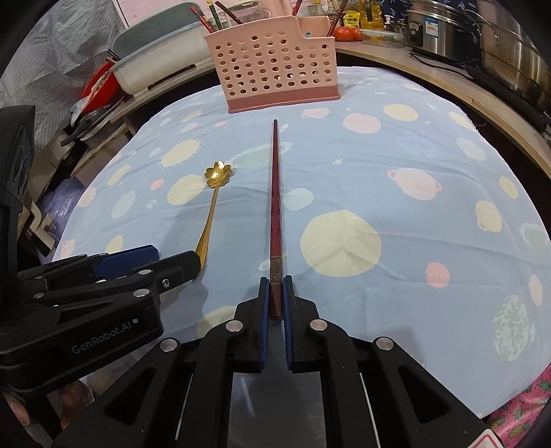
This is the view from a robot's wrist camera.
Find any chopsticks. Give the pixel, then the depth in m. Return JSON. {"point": [276, 193], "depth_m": 0.172}
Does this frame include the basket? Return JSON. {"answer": true}
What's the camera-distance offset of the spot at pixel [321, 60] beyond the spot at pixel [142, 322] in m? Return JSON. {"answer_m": 0.167}
